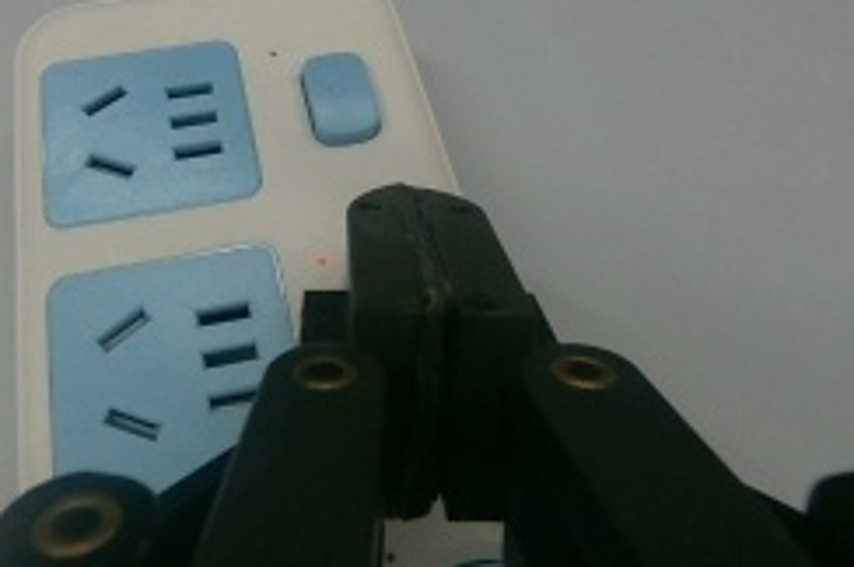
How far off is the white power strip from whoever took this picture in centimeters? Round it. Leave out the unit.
12
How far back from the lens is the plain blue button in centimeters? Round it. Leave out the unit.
13
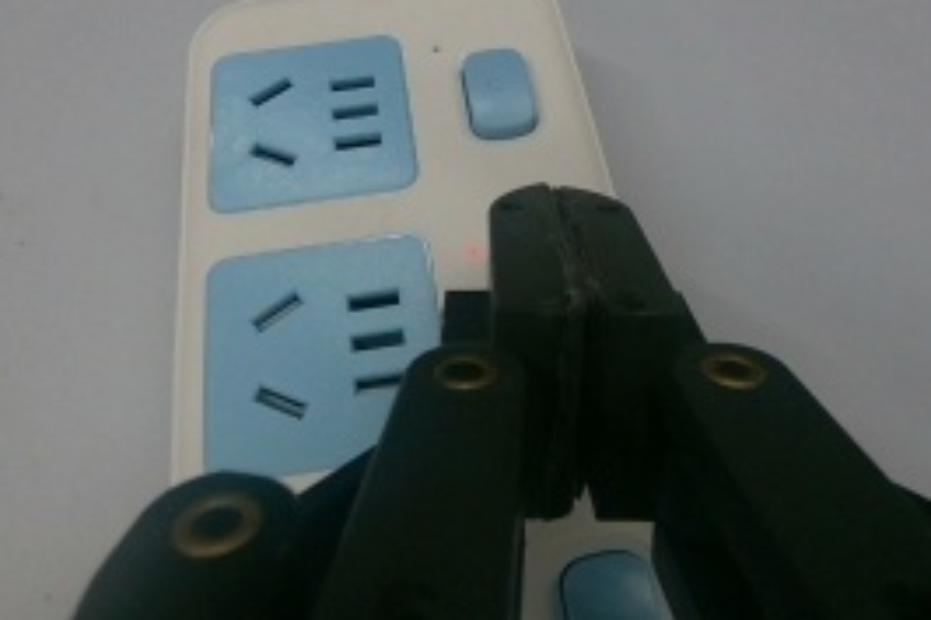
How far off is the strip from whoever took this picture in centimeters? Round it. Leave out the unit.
13
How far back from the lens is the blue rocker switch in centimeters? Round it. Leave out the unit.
13
